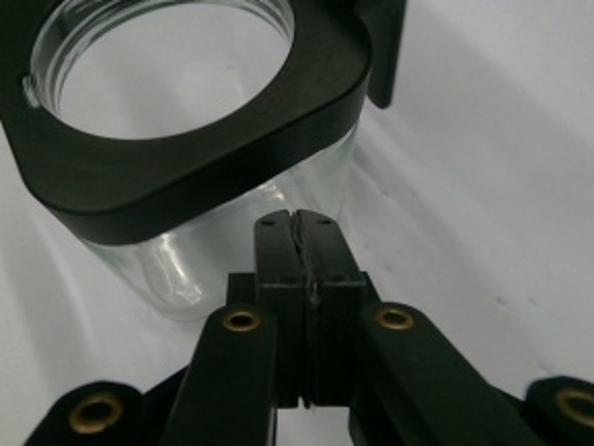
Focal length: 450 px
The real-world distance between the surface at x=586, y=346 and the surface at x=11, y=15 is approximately 0.18 m.
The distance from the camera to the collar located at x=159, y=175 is 0.08 m.
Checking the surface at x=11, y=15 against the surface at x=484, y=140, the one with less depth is the surface at x=11, y=15.
